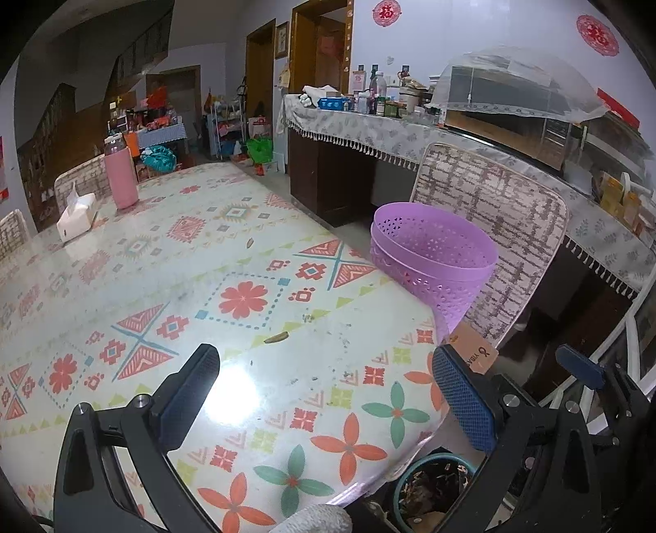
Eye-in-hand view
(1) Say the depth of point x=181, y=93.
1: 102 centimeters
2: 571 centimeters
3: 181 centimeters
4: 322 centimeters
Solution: 4
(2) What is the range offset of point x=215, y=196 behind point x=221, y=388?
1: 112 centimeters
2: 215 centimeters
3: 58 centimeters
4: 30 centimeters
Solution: 4
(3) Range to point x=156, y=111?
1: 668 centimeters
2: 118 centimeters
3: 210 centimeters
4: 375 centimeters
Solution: 3
